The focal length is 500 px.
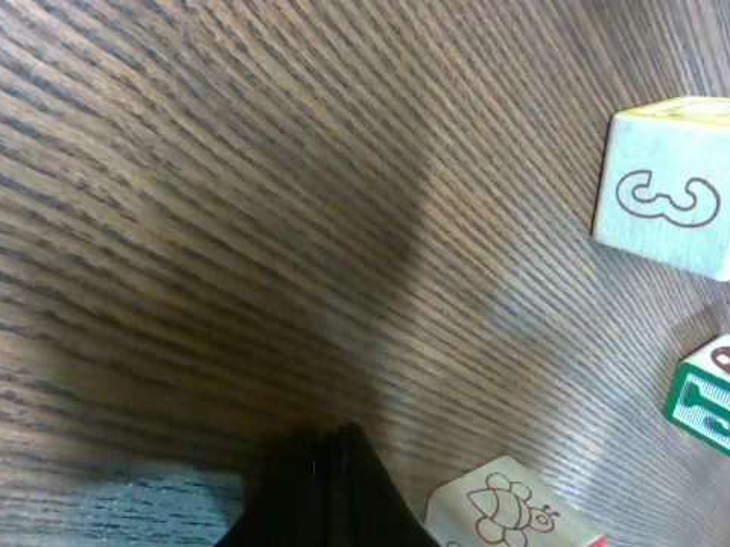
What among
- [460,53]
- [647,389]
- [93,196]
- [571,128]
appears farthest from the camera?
[647,389]

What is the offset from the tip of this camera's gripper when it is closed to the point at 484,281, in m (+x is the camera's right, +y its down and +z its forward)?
(0.034, -0.032, 0.014)

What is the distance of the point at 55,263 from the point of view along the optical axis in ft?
0.19

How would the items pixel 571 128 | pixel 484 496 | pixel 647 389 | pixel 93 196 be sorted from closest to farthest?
pixel 93 196
pixel 571 128
pixel 484 496
pixel 647 389

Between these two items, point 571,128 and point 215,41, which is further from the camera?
point 571,128

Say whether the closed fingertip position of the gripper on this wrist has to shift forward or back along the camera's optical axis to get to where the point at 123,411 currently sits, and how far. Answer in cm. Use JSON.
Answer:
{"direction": "back", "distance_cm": 2.3}

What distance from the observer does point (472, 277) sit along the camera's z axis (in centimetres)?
10.6

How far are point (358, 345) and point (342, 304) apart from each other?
1.1 centimetres

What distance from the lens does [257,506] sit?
0.06 metres

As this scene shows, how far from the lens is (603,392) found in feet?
0.54

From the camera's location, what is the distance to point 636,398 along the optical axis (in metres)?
0.18

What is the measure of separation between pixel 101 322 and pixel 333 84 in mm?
47

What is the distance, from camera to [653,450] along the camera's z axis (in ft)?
0.71

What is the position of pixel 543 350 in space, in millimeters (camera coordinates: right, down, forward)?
(47, 20, 134)

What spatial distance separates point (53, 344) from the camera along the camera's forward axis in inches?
2.46

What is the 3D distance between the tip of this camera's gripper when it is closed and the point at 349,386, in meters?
0.01

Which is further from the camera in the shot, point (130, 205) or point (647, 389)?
point (647, 389)

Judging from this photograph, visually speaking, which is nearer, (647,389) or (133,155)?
(133,155)

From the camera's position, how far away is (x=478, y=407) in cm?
12.6

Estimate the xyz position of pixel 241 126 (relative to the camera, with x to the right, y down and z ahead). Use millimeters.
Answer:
(-17, -20, 66)

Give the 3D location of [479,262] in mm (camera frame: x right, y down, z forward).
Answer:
(24, -2, 105)

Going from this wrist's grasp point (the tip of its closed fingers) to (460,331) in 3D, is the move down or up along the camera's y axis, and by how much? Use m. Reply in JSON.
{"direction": "up", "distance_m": 0.021}

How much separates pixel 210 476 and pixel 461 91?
80 millimetres

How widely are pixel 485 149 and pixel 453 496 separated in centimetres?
8.7

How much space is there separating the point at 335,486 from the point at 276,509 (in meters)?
0.02

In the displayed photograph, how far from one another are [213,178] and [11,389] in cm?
3.9

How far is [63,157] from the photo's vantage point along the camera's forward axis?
0.182 feet
